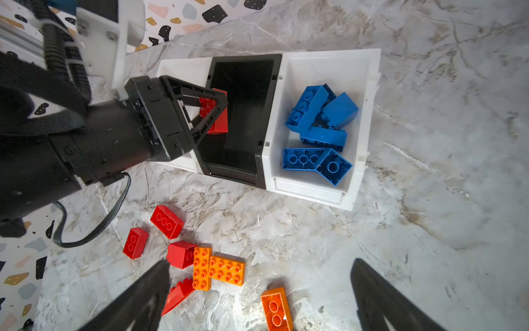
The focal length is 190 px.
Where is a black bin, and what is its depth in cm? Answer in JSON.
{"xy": [228, 153], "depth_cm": 35.1}
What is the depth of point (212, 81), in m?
0.299
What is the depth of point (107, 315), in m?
0.061
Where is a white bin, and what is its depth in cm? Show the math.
Pixel: (348, 69)
Endpoints: (271, 110), (369, 130)
Apparent size = sqrt((369 - 271)^2 + (130 - 110)^2) = 100 px
Actual size: about 11.9 cm
Depth = focal length * actual size / apparent size = 190 * 11.9 / 100 = 22.6 cm
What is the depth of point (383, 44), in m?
0.289
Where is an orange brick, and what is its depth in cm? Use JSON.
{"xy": [226, 270], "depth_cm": 30.9}
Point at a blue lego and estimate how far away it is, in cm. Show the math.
Pixel: (339, 113)
Endpoints: (331, 101), (347, 123)
Apparent size = sqrt((347 - 331)^2 + (123 - 101)^2) = 27 px
Actual size: about 3.7 cm
Depth = focal length * actual size / apparent size = 190 * 3.7 / 27 = 26.0 cm
